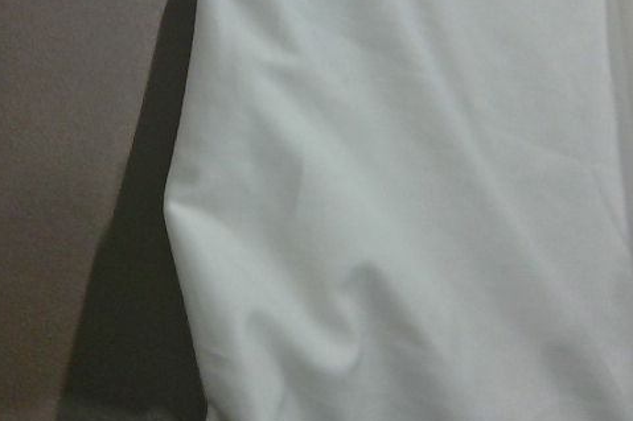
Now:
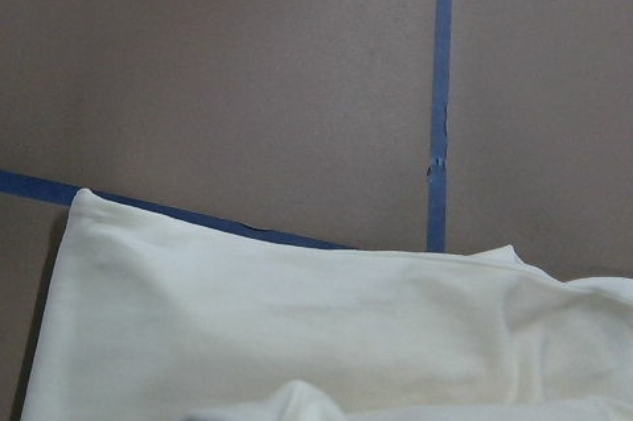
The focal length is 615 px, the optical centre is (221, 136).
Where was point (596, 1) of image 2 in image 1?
out of view
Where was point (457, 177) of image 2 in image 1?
out of view
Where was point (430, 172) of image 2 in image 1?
out of view
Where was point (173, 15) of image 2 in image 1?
out of view
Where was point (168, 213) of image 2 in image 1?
out of view
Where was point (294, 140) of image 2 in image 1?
out of view
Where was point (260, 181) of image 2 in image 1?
out of view
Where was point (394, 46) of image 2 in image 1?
out of view
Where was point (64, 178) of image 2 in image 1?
out of view
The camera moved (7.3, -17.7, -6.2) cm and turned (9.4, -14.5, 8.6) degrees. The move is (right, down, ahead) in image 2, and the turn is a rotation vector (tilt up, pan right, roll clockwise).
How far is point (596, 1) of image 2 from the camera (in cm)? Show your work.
Match in image 1: out of view, so can't triangulate
Depth by eye ~ 39.5 cm
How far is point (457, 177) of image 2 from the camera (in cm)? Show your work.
Match in image 1: out of view, so can't triangulate
Depth by eye ~ 33.6 cm
